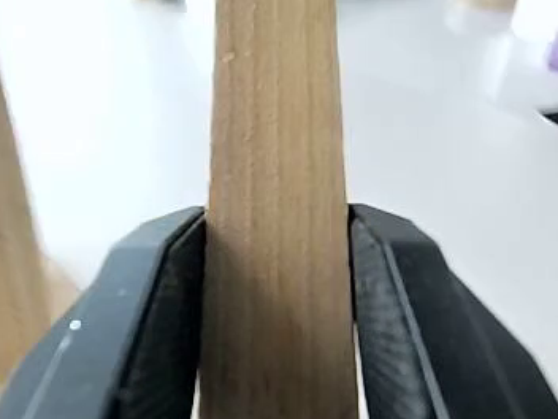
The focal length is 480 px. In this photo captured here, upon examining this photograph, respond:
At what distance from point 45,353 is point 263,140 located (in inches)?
2.25

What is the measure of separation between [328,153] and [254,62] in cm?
2.8

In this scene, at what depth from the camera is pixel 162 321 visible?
69 mm

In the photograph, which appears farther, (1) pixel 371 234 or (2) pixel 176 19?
(2) pixel 176 19

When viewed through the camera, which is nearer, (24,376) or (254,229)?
(24,376)

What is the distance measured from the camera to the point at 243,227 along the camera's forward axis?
95 mm

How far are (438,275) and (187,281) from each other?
0.134 ft

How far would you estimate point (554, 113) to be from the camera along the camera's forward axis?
425mm

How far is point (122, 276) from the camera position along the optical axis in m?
0.071

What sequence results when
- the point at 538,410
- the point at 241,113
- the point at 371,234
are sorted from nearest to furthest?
1. the point at 538,410
2. the point at 371,234
3. the point at 241,113

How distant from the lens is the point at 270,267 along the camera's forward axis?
9.1 centimetres

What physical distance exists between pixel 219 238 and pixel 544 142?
0.401 meters

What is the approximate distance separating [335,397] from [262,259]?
27 mm

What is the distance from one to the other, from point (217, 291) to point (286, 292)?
0.042 feet

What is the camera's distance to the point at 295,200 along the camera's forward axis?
0.096 metres

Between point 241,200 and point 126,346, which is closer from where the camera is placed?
point 126,346

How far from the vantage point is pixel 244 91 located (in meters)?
0.106

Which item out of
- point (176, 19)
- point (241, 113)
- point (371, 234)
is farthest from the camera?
point (176, 19)

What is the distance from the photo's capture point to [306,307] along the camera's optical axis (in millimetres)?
89

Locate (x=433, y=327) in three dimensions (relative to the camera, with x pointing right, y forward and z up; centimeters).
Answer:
(2.0, 6.1, -1.5)

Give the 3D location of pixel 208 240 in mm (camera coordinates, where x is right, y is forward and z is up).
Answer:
(-14, 94, -6)

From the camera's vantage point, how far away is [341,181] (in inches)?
3.84

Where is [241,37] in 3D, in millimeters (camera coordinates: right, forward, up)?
(-9, 110, 40)
